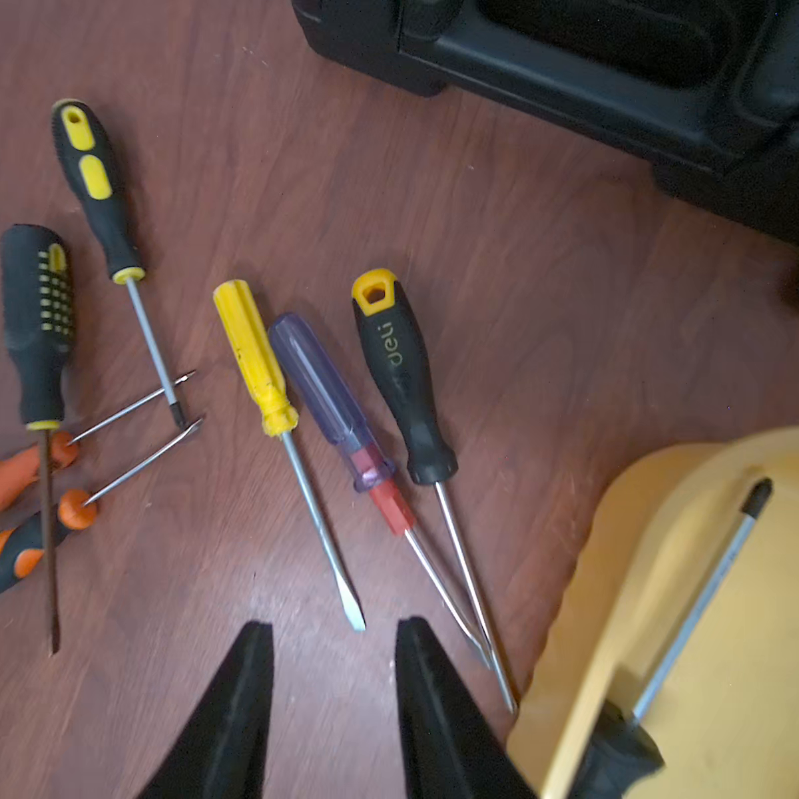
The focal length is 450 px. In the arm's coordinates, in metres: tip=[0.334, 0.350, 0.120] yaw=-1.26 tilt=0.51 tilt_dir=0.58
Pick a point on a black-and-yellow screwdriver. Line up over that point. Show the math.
Black-and-yellow screwdriver: at (82, 142)
Spot straight below the gripper: (378, 518)
Error right in the picture ≈ -0.140 m
Error up in the picture ≈ 0.163 m
Picture right, in the arm's axes = (cos(yaw), sin(yaw)) = (cos(-1.26), sin(-1.26)) = (0.306, -0.952)
Picture up, in the arm's axes = (-sin(yaw), cos(yaw)) = (0.952, 0.306)
Move = error right × picture right + error up × picture up = -0.140 × (0.306, -0.952) + 0.163 × (0.952, 0.306) = (0.112, 0.183) m
New position = tip + move = (0.334, 0.350) + (0.112, 0.183) = (0.446, 0.533) m
Length of the move = √(0.112² + 0.183²) = 0.215 m
Lined up before moving (within 0.02 m)? 0.215 ≥ 0.02, so no
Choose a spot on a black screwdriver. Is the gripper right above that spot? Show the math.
Black screwdriver: at (33, 254)
Spot straight below the gripper: (378, 518)
Error right in the picture ≈ -0.166 m
Error up in the picture ≈ 0.115 m
Picture right, in the arm's axes = (cos(yaw), sin(yaw)) = (cos(-1.26), sin(-1.26)) = (0.306, -0.952)
Picture up, in the arm's axes = (-sin(yaw), cos(yaw)) = (0.952, 0.306)
Move = error right × picture right + error up × picture up = -0.166 × (0.306, -0.952) + 0.115 × (0.952, 0.306) = (0.059, 0.193) m
New position = tip + move = (0.334, 0.350) + (0.059, 0.193) = (0.393, 0.543) m
Length of the move = √(0.059² + 0.193²) = 0.202 m
Lined up (within 0.02 m)? 0.202 ≥ 0.02, so no
